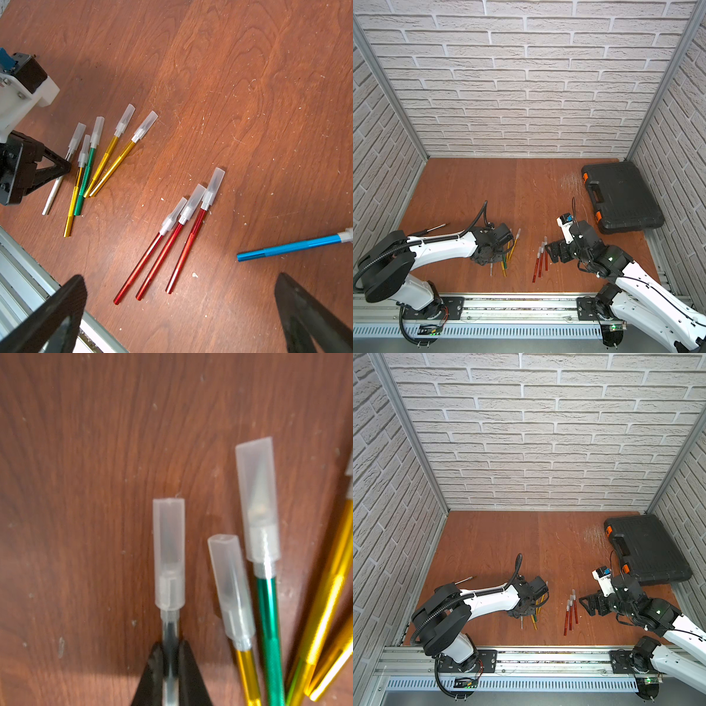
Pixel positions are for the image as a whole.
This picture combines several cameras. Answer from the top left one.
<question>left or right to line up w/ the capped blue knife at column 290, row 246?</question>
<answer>right</answer>
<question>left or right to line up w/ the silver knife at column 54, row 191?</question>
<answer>left</answer>
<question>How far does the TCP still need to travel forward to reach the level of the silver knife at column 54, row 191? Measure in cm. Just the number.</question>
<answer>19.0</answer>
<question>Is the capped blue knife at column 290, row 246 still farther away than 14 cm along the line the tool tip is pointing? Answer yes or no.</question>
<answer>no</answer>
